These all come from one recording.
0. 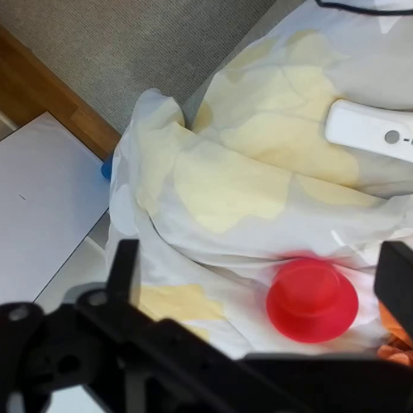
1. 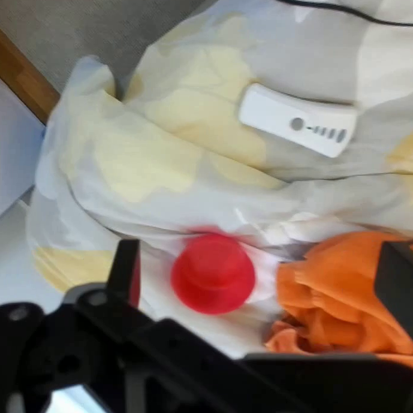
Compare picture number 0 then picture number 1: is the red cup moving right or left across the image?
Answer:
Left
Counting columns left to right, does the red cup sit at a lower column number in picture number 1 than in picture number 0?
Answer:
Yes
